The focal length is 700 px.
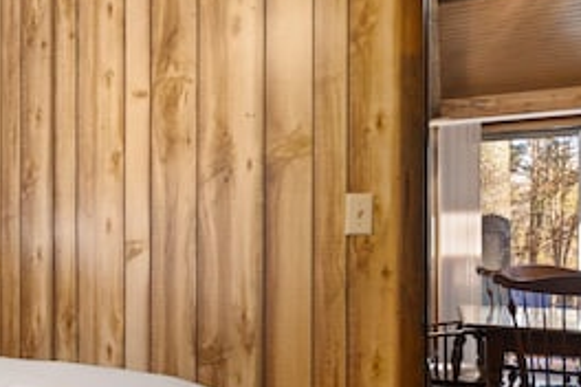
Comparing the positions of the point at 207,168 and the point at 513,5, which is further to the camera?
the point at 513,5

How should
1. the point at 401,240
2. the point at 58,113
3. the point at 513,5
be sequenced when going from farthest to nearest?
the point at 513,5, the point at 58,113, the point at 401,240

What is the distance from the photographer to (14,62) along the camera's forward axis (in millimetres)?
2581

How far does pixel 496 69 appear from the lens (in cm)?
634

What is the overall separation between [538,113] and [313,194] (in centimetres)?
456

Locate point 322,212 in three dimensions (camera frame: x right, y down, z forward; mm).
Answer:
(83, 62, 2182)

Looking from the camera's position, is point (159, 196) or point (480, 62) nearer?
point (159, 196)

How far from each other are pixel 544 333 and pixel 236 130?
184 cm

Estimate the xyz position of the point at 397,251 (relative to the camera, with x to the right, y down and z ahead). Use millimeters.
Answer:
(288, 173, 2097)

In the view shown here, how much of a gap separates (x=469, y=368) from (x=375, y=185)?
15.2 feet

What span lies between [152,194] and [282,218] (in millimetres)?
470

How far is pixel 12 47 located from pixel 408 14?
4.75ft

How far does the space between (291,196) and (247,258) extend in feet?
0.78

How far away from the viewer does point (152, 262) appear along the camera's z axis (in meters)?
2.34

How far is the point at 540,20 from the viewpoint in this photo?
594 cm

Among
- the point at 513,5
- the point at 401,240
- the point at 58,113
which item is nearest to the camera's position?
the point at 401,240

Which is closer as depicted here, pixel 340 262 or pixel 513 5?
pixel 340 262

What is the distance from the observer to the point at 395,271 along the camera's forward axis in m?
2.10

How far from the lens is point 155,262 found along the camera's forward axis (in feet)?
7.68

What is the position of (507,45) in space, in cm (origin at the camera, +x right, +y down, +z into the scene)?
(163, -114, 620)

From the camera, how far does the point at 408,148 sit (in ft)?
6.94

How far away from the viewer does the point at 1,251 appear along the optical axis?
8.33ft

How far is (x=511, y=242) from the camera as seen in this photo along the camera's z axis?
24.3 ft
